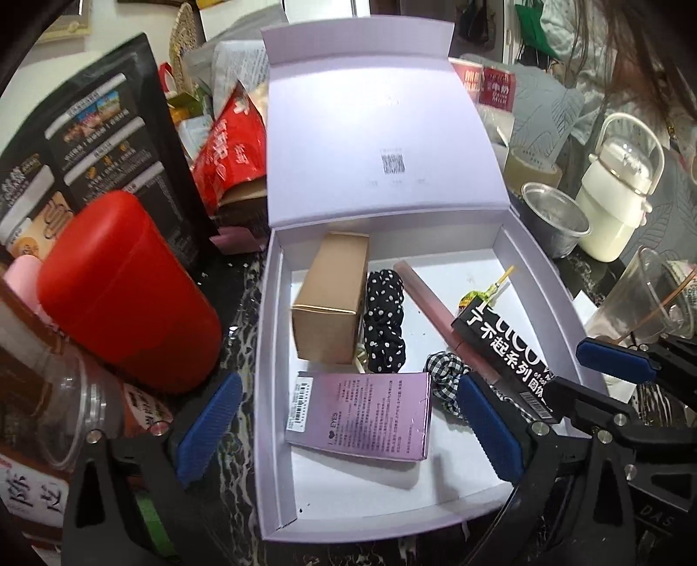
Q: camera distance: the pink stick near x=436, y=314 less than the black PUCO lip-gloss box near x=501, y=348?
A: no
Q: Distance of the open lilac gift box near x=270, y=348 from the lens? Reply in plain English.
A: From the look of it, the open lilac gift box near x=270, y=348 is 16.5 cm from the camera.
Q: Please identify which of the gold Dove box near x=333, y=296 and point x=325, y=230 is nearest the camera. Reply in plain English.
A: Of the gold Dove box near x=333, y=296 and point x=325, y=230, the one in front from the camera's view is the gold Dove box near x=333, y=296.
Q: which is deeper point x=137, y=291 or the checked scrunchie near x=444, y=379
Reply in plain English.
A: Depth comparison of point x=137, y=291 and the checked scrunchie near x=444, y=379: the farther is the checked scrunchie near x=444, y=379.
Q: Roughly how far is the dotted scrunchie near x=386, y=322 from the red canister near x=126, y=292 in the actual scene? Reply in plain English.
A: The segment joining the dotted scrunchie near x=386, y=322 and the red canister near x=126, y=292 has a length of 16.0 cm.
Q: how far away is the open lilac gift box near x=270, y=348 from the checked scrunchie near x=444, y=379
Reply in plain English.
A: The distance of the checked scrunchie near x=444, y=379 from the open lilac gift box near x=270, y=348 is about 11.2 cm.
